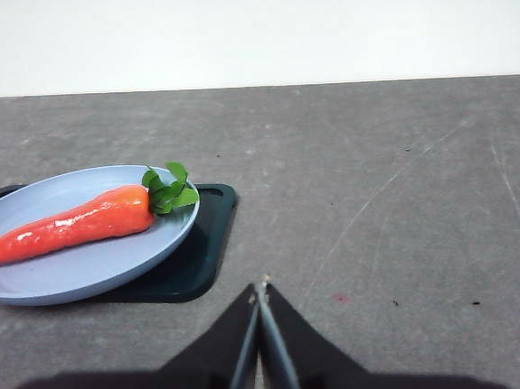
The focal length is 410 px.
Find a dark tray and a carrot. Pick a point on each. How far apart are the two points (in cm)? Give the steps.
Dark tray: at (184, 275), depth ≈ 31.0 cm
Carrot: at (122, 211), depth ≈ 33.1 cm
Offset across the image ≈ 7.3 cm
Depth offset = 33.1 - 31.0 = 2.1 cm
Distance = √(offset across the image² + depth offset²) = √(7.3² + 2.1²) = 7.6 cm
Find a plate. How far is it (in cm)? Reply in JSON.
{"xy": [88, 270], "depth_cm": 31.8}
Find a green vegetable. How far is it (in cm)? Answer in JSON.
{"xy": [166, 198], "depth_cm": 35.3}
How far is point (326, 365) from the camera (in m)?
0.082
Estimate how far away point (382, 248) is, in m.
0.328
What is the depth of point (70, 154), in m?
0.532
